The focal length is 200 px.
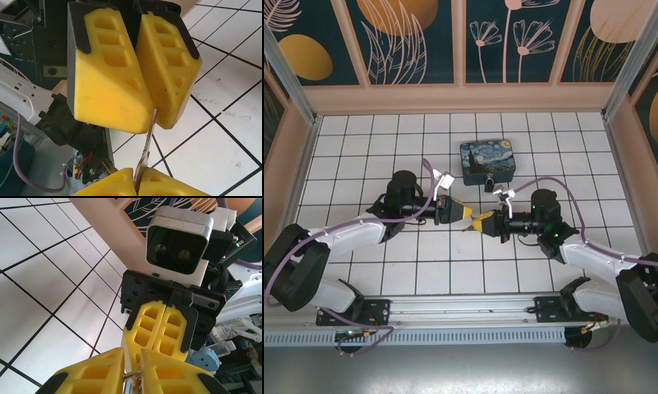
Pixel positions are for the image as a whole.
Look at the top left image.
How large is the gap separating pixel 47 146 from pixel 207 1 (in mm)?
703

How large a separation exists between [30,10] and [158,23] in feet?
0.548

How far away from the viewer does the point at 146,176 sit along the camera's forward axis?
8.0 cm

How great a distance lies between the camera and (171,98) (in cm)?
8.1

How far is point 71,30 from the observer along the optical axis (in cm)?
8.9

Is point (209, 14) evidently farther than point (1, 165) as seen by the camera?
No

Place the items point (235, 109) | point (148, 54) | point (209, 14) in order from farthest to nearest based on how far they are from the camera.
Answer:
point (209, 14), point (235, 109), point (148, 54)

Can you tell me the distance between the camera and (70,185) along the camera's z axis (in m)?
0.460

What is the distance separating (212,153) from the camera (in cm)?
26.7

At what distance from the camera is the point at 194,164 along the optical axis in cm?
27.5

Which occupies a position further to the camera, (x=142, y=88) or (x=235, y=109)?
(x=235, y=109)

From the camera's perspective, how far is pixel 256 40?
34.5cm

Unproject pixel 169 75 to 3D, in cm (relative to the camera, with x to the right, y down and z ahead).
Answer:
(1.6, -1.0, 8.6)

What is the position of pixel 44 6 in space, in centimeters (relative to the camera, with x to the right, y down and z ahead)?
(-4.9, -5.1, 11.6)

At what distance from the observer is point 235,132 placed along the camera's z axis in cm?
26.3

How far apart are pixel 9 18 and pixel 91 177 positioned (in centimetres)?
31.4

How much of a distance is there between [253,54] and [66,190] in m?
0.465
